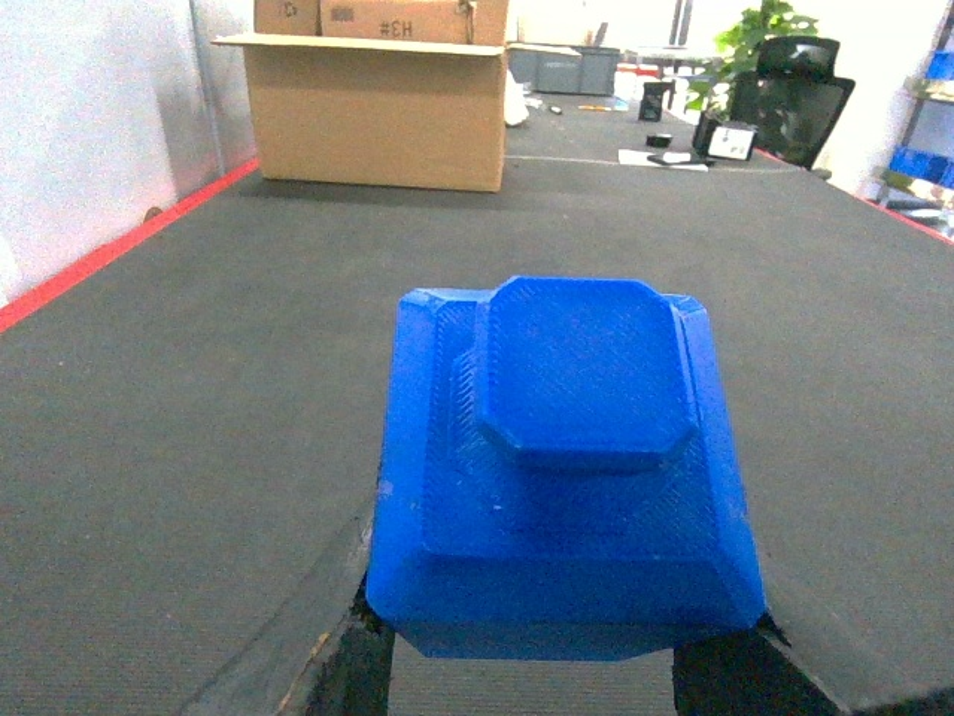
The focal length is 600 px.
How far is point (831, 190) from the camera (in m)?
1.320
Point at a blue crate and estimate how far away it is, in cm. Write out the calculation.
Location: (561, 518)
Edges: (382, 468), (737, 468)
Span in pixels = 737 − 382 = 355 px
True span ≈ 4.2 cm
Depth = focal length × true span ÷ span in pixels = 600 × 4.2 ÷ 355 = 7.1 cm
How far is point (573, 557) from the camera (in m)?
0.067
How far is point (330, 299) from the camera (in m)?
0.697
